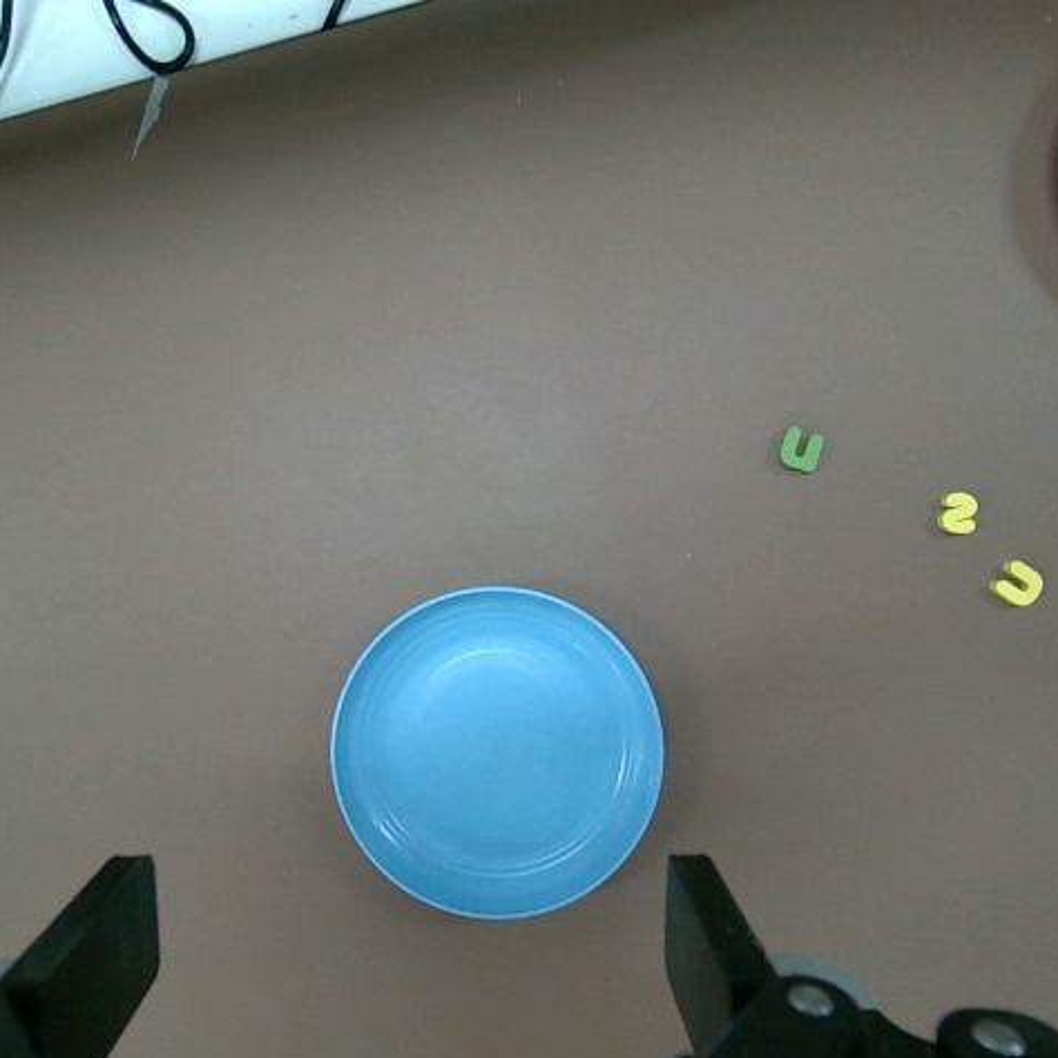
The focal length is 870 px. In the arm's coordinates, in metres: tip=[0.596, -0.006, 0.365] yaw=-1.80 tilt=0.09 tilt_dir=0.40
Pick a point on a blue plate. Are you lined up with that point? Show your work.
Blue plate: at (498, 746)
Going straight down, the gripper lands at: (486, 637)
Gap right in the picture ≈ 0.006 m
Gap up in the picture ≈ -0.067 m
Picture right, in the arm's axes = (cos(yaw), sin(yaw)) = (cos(-1.80), sin(-1.80)) = (-0.227, -0.974)
Picture up, in the arm's axes = (-sin(yaw), cos(yaw)) = (0.974, -0.227)
Move = gap right · picture right + gap up · picture up = 0.006 · (-0.227, -0.974) + (-0.067) · (0.974, -0.227) = (-0.067, 0.009) m
New position = tip + move = (0.596, -0.006) + (-0.067, 0.009) = (0.529, 0.003) m
Distance to move = √((-0.067)² + 0.009²) = 0.068 m
Lined up (within 0.02 m)? 0.068 ≥ 0.02, so no
